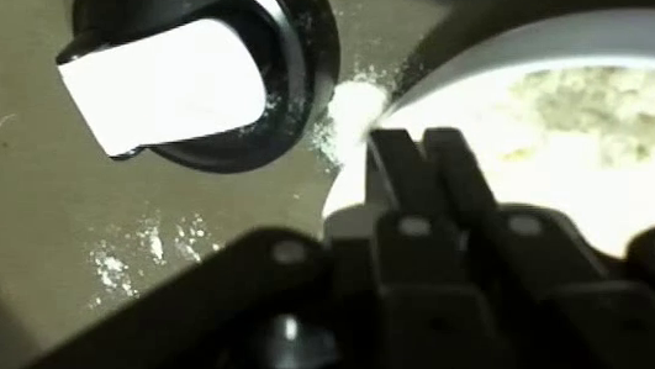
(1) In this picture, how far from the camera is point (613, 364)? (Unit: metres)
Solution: ~0.095 metres
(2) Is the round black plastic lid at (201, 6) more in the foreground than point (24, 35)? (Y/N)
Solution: Y
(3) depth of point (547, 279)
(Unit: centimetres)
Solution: ~11.6 centimetres
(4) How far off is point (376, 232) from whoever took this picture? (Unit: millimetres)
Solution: ~129 millimetres
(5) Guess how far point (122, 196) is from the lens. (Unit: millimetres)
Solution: ~378 millimetres
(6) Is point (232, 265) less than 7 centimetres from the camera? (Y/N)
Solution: N
